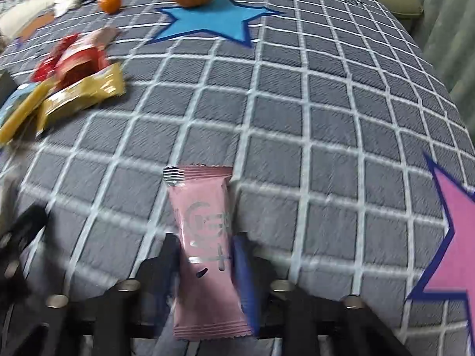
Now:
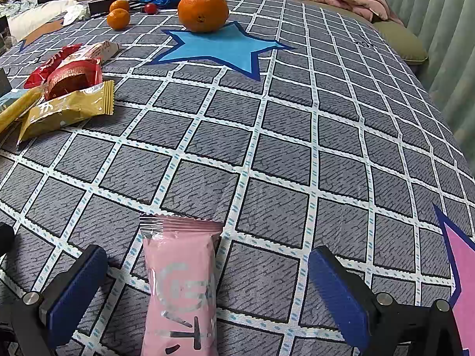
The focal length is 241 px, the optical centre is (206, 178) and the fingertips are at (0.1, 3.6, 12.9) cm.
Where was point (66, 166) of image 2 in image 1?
[89, 145]
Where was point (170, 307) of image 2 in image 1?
[196, 238]
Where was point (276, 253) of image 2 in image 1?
[278, 193]
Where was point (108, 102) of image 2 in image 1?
[117, 83]
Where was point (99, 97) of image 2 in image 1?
[108, 80]
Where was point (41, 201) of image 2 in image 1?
[70, 177]
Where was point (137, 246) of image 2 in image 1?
[161, 200]
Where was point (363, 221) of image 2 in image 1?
[353, 165]
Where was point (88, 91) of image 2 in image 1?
[97, 75]
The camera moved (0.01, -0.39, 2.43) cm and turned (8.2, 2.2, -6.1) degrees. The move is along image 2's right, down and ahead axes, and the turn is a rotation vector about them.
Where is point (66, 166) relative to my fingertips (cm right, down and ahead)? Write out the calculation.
Match in image 1: (89, 145)
Lens distortion: too large to triangulate
Depth ≈ 14.4 cm
Right of the camera ≈ -9.5 cm
Down from the camera ≈ -0.8 cm
From the fingertips = (right, down, depth) − fingertips = (-9.5, -0.8, 14.4) − (0.1, 3.6, 12.9) = (-9.6, -4.4, 1.5) cm
Between the fingers? no
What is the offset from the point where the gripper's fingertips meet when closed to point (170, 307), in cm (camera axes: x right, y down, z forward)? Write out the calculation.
Match in image 1: (196, 238)
Lens distortion: too large to triangulate
Depth ≈ 8.7 cm
Right of the camera ≈ -1.5 cm
Down from the camera ≈ 5.2 cm
From the fingertips = (right, down, depth) − fingertips = (-1.5, 5.2, 8.7) − (0.1, 3.6, 12.9) = (-1.6, 1.6, -4.2) cm
Between the fingers? maybe
